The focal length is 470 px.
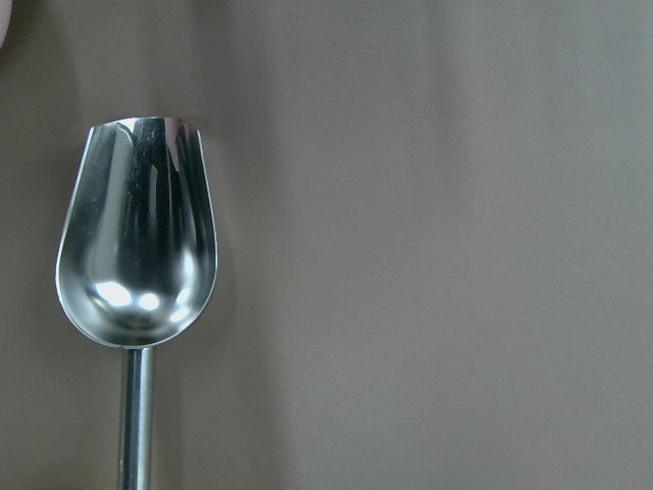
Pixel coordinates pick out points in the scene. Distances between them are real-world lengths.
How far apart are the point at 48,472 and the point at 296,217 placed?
0.831ft

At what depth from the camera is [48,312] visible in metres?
0.327

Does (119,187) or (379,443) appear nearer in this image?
(119,187)

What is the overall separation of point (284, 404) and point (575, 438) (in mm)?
205

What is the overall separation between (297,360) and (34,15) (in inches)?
11.47

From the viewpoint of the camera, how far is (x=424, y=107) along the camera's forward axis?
31.3 centimetres

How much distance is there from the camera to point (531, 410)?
0.328 m

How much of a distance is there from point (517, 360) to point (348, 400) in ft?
0.394

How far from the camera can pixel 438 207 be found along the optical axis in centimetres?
31.8

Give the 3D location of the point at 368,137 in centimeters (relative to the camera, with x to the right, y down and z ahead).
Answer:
(2.7, -7.1, 31.5)

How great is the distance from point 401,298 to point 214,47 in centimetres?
20.9

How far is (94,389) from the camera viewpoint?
33.0 cm

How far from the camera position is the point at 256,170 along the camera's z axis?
1.044 ft

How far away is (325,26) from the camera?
310 mm

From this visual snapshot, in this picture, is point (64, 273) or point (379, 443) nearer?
point (64, 273)

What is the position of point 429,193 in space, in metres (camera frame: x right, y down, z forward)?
(0.068, -0.034, 0.317)

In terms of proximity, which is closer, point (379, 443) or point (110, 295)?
point (110, 295)

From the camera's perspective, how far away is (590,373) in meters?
0.325

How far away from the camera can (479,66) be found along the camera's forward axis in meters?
0.311

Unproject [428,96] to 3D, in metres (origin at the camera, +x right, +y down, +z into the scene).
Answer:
(0.066, -0.097, 0.313)

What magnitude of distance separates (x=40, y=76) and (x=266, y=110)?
6.05 inches
